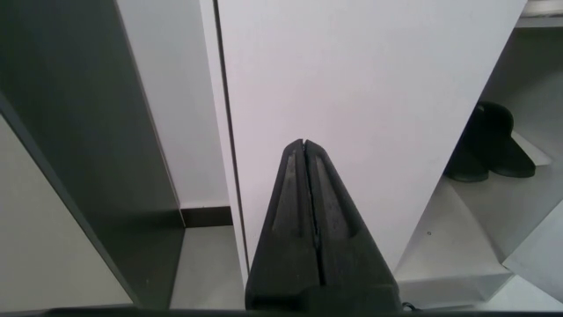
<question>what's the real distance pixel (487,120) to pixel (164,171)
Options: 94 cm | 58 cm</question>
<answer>58 cm</answer>
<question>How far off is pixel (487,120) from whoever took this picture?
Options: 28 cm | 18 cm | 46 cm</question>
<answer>46 cm</answer>
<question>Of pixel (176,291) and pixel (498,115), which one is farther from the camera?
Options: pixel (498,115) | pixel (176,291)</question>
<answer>pixel (176,291)</answer>
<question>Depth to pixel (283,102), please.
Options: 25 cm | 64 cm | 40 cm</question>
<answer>25 cm</answer>
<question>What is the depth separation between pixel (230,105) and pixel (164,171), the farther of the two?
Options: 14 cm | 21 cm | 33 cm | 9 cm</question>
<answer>33 cm</answer>
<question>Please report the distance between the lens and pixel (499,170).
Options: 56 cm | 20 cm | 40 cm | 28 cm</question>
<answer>40 cm</answer>
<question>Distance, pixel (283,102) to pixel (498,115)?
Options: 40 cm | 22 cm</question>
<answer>40 cm</answer>
